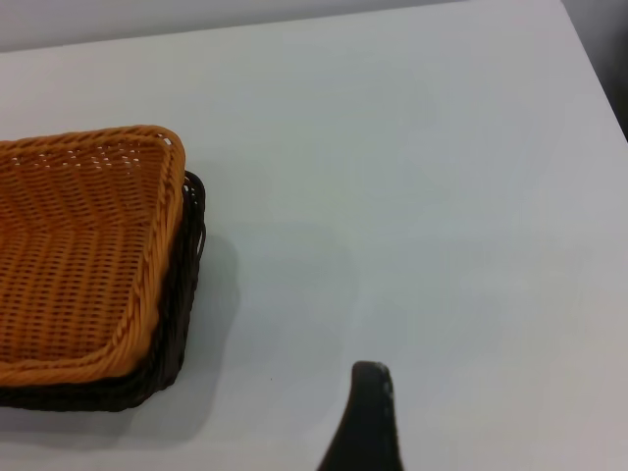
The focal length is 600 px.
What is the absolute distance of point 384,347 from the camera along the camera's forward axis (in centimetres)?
50.0

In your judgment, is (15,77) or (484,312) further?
(15,77)

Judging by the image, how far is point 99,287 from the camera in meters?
0.496

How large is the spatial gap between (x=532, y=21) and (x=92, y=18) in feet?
1.778

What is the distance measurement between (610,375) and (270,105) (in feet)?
1.411

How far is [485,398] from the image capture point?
1.540 feet

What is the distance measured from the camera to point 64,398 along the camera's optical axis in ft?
1.349

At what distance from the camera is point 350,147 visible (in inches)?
24.60

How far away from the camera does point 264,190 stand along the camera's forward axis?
23.84 inches

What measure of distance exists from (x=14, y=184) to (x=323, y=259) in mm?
271

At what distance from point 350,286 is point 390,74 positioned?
0.277 metres

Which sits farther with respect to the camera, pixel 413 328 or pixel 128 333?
pixel 413 328

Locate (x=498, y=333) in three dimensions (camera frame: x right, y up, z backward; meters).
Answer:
(0.157, -0.077, -0.497)

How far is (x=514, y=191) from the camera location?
57.3 centimetres

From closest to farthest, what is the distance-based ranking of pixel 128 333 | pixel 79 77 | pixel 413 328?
pixel 128 333
pixel 413 328
pixel 79 77

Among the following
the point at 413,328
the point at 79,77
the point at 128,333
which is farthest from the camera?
the point at 79,77

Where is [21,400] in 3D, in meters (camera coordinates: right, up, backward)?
(-0.197, -0.110, -0.413)

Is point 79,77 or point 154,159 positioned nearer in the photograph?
point 154,159

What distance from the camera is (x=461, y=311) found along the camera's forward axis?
0.511 metres

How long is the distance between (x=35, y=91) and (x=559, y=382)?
65.4 cm

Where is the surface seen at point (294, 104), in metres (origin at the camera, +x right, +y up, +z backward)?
(-0.016, 0.153, -0.669)

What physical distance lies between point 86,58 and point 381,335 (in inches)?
20.52

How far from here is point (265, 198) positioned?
60.0cm
